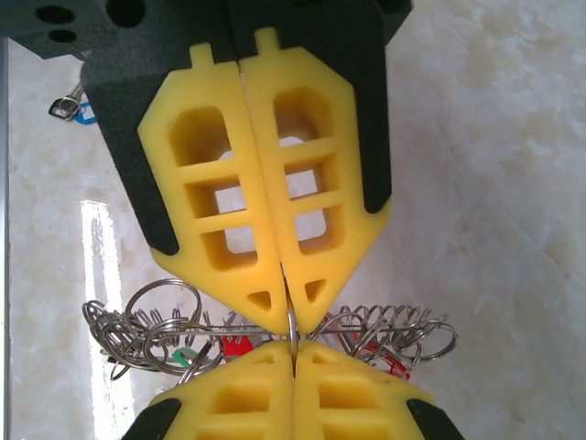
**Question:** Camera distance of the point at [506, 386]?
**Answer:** The camera is 28.1 centimetres from the point at [506, 386].

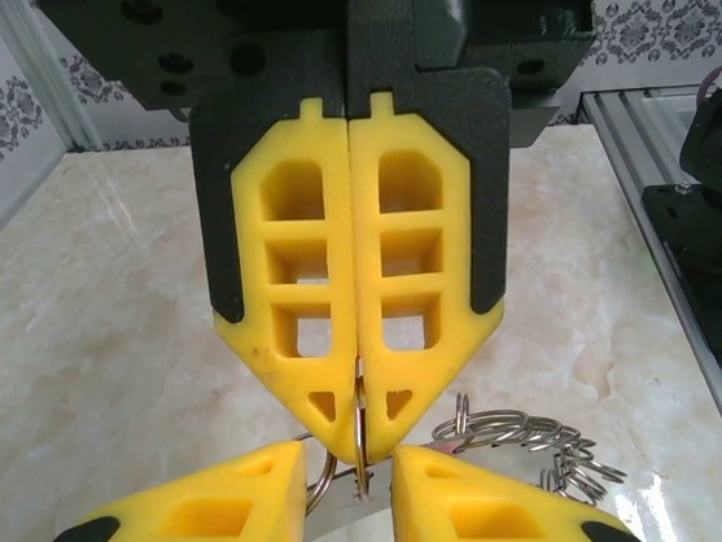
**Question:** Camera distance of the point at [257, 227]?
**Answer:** The camera is 8.5 centimetres from the point at [257, 227].

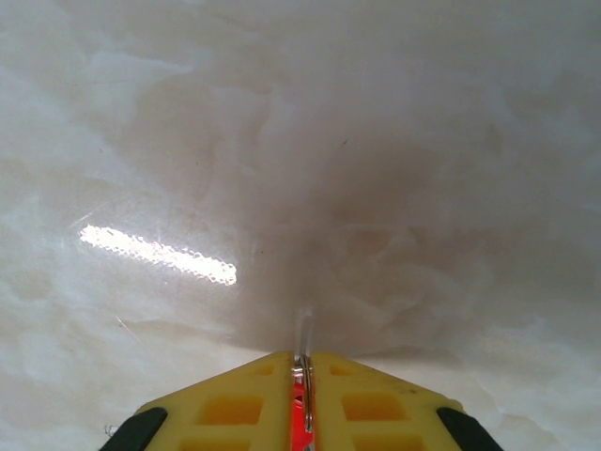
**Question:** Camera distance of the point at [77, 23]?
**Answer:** The camera is 7.3 centimetres from the point at [77, 23].

